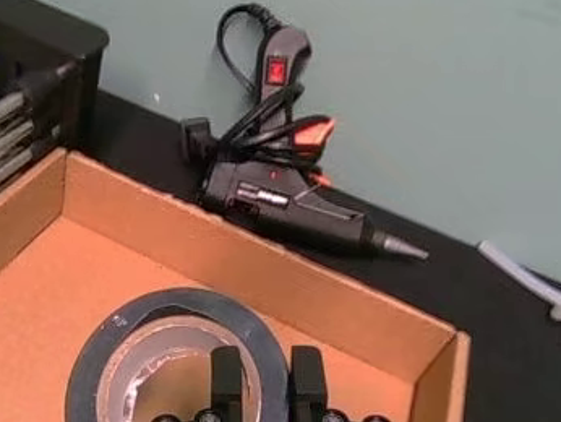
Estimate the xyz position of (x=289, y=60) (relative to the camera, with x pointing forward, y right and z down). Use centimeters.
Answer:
(33.3, 0.5, -7.9)

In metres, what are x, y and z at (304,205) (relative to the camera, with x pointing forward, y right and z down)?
(0.336, 0.012, -0.003)

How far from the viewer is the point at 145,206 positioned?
11.64 inches

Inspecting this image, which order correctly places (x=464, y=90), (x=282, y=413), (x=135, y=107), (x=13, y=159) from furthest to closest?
(x=135, y=107) > (x=464, y=90) > (x=13, y=159) > (x=282, y=413)

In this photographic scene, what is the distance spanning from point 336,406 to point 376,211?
14.5 cm

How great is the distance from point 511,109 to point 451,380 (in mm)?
152

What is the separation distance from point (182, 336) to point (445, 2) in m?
0.218

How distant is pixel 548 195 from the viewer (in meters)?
0.356

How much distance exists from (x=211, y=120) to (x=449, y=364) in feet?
0.699

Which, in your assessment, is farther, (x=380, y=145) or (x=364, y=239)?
(x=380, y=145)

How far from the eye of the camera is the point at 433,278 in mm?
360

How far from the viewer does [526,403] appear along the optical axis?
30.9 centimetres

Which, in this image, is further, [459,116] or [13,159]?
[459,116]

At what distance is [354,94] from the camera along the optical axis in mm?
360

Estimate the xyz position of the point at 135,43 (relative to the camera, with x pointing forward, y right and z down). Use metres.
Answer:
(0.389, -0.091, -0.105)

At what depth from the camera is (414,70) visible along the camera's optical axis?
340 millimetres

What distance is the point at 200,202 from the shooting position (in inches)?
13.60

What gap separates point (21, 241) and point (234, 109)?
0.515ft

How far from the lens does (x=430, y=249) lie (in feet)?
1.245

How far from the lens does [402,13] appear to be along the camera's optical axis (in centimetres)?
32.6

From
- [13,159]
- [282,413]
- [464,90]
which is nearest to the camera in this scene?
[282,413]

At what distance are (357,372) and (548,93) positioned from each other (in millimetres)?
169
